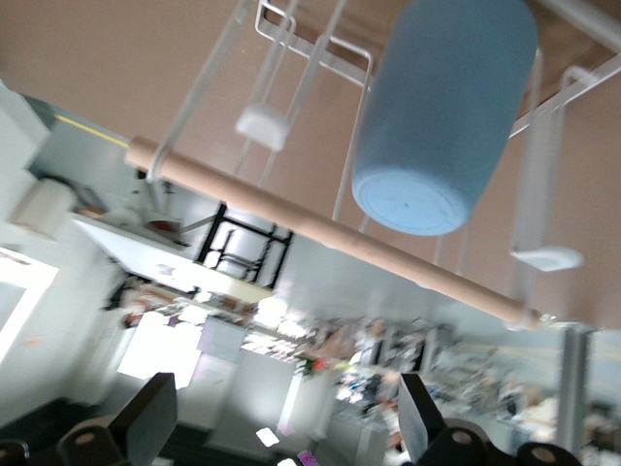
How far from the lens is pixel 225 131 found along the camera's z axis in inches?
18.18

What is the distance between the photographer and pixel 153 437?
13.0 centimetres

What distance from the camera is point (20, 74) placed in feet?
1.578

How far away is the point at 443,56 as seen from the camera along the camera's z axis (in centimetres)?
17.3

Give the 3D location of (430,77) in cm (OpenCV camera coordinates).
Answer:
(5.3, -7.3, 17.0)

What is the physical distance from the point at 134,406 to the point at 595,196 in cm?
42.6

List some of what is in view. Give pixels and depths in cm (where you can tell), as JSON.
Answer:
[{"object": "light-blue cup", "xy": [441, 106], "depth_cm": 16.3}, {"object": "white wire rack", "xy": [342, 67]}]

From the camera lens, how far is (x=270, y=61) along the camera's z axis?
29.5 cm

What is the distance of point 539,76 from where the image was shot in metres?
0.256

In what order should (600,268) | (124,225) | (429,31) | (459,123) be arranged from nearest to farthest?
(459,123)
(429,31)
(600,268)
(124,225)

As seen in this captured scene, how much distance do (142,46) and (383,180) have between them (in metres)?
0.319

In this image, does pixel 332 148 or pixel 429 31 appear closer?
pixel 429 31

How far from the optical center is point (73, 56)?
409 millimetres

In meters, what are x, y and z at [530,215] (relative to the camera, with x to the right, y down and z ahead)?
(0.121, -0.012, 0.209)

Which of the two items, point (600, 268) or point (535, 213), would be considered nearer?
point (535, 213)

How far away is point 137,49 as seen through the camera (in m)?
0.365

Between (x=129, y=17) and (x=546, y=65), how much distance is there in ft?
1.109

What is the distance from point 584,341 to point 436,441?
0.864 m
